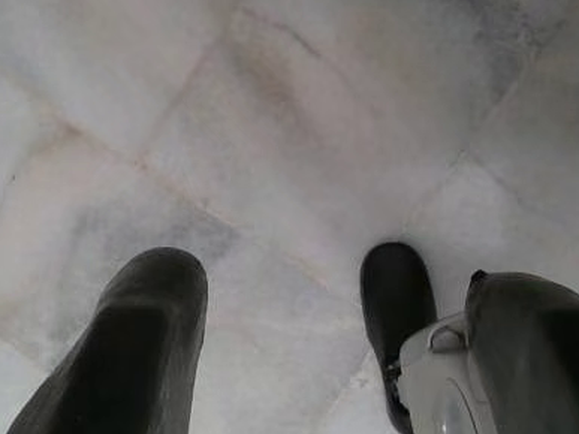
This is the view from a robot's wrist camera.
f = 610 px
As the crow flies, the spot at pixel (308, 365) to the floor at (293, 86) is 0.299 meters.
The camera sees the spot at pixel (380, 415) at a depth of 0.638 meters.
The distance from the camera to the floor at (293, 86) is 0.646 meters.
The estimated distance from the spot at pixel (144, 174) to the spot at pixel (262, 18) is 0.212 meters.
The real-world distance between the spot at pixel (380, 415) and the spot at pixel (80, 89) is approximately 0.484 meters.
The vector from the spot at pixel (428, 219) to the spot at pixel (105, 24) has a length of 0.411 meters.
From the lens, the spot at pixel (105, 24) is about 0.668 meters away.
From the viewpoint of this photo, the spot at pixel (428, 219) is 0.631 meters away.
